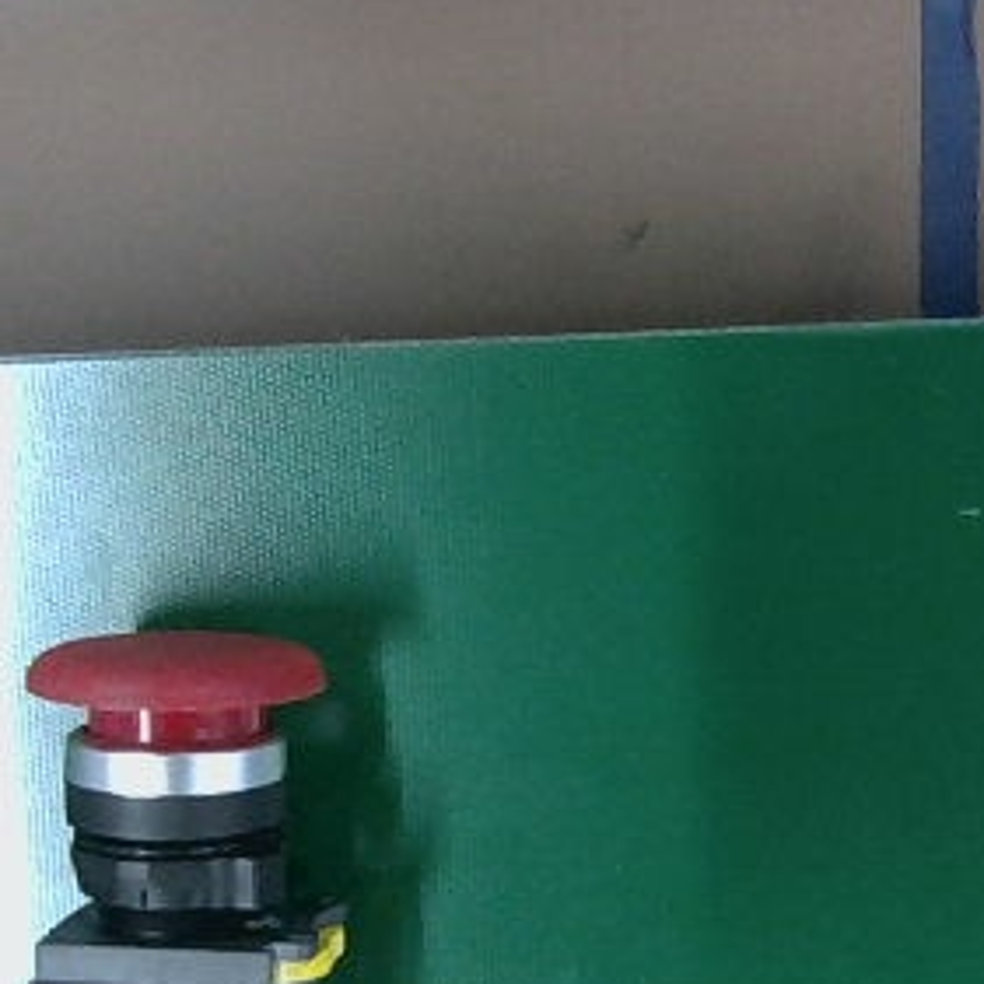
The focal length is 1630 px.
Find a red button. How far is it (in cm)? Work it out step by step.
Position in the image: (155, 688)
Endpoints: (33, 689), (320, 689)
Size in pixels = 320 − 33 = 287 px
Actual size ≈ 3.8 cm
Distance from the camera = focal length × actual size ÷ size in pixels = 1630 × 3.8 ÷ 287 = 21.6 cm
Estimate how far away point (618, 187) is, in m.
0.29
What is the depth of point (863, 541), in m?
0.23
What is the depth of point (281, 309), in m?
0.30
